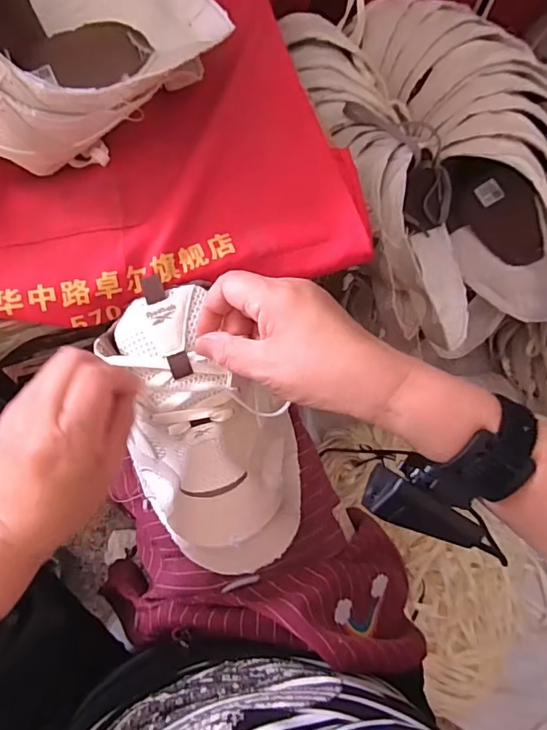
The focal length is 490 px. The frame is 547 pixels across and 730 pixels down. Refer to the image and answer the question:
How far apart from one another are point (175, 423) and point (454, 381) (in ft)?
0.607

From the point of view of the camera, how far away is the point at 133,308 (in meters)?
0.363

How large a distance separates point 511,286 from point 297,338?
0.476 m

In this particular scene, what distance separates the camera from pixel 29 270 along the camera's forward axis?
0.379 m

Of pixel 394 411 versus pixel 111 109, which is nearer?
pixel 394 411

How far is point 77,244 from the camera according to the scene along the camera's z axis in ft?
1.299

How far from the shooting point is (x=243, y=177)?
1.454 feet

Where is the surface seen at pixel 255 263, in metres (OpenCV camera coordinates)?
(-0.020, -0.084, 0.422)

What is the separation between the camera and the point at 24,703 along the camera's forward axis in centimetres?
33.4

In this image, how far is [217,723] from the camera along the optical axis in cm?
26.9

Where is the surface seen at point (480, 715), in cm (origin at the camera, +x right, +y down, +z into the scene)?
(29.1, 51.4, 74.9)

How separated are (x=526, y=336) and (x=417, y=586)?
420 millimetres

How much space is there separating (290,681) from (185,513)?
0.126m

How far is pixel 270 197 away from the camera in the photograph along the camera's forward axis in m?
0.441

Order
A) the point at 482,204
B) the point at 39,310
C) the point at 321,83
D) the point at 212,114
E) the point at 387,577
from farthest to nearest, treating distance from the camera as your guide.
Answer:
1. the point at 482,204
2. the point at 321,83
3. the point at 212,114
4. the point at 387,577
5. the point at 39,310

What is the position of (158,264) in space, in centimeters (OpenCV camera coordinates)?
(-9.8, -8.1, 40.0)

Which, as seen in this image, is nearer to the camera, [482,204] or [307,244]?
[307,244]

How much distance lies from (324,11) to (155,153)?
1.250ft

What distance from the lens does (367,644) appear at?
13.72 inches

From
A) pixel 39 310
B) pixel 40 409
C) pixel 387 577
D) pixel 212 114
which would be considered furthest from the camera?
pixel 212 114

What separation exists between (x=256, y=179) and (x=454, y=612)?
25.96 inches

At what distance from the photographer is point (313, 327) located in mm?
291
